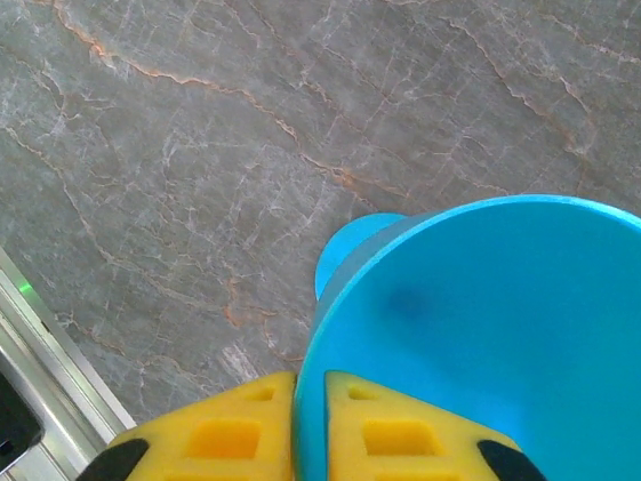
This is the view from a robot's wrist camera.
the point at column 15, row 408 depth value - 26.3 cm
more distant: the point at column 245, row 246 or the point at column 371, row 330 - the point at column 245, row 246
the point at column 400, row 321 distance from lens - 13.2 cm
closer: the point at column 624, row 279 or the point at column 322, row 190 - the point at column 624, row 279
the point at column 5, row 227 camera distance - 26.2 cm
